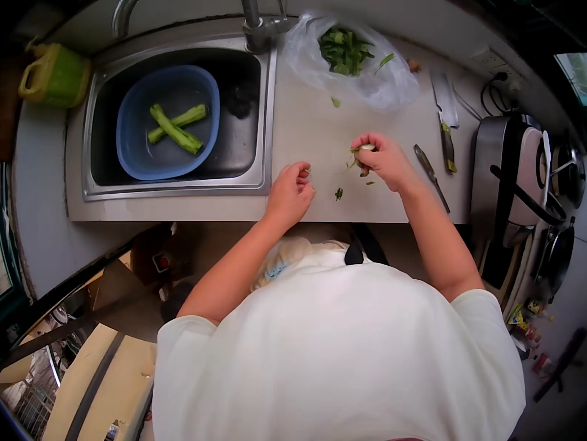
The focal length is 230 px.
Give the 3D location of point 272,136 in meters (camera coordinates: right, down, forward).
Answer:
(-0.043, -0.167, 0.426)

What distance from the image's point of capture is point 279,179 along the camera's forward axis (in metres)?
0.374

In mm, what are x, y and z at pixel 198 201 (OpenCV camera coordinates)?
(-188, -37, 418)

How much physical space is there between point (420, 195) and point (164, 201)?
1.579 ft

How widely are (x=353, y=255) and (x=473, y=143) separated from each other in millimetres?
496

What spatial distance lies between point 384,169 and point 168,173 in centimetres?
49.6

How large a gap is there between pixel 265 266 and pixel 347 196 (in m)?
0.224

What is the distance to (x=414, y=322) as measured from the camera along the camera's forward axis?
0.629 feet

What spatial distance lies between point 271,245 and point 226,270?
8.2cm

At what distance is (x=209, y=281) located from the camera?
0.328 m

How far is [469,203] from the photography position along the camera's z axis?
0.500 m

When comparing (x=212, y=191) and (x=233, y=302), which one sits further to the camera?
(x=212, y=191)

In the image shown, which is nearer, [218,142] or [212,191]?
[212,191]

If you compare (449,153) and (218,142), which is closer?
(449,153)

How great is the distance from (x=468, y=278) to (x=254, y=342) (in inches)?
13.30

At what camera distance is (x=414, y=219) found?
0.330 meters

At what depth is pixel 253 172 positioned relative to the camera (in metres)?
0.440

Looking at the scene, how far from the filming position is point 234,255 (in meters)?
0.345

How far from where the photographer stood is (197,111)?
0.522 m

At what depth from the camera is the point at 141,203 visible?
405 millimetres

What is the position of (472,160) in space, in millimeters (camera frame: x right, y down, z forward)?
(493, -171, 461)
